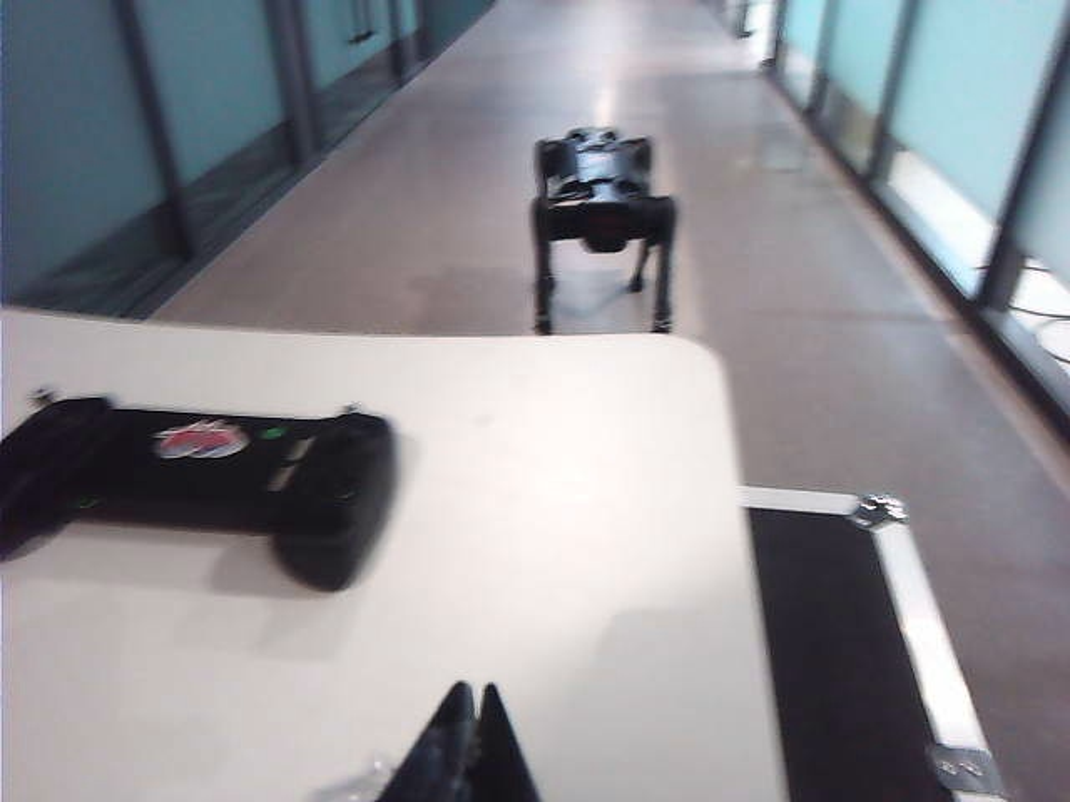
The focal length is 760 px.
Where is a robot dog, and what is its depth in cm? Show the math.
Position in the image: (601, 208)
Endpoints: (532, 231), (674, 231)
Apparent size = 674 - 532 = 142 px
Real size: about 29.6 cm
Depth = focal length * real size / apparent size = 760 * 29.6 / 142 = 158.4 cm
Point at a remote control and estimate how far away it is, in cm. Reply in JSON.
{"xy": [219, 470], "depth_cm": 40.6}
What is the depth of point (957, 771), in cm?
47.2
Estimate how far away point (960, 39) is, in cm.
208.8
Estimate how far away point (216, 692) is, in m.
0.33
